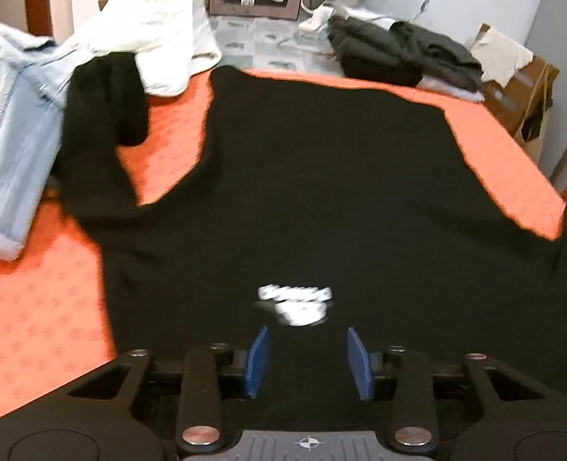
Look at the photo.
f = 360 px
I need to know which of point <75, 113> and point <148, 115> is farther from the camera.
Answer:
point <148, 115>
What is the distance between the camera and point <526, 247>, in m? A rough figure will do. Leave out the unit.
Answer:
0.37
Depth of point <341, 186> from the viewer, in m? A rough figure will do. Leave out the unit.
Answer:
0.40
how far away is point <417, 340> from the camera in this shot
Use m. A rough figure will do. Leave out the unit.
Answer:
0.27
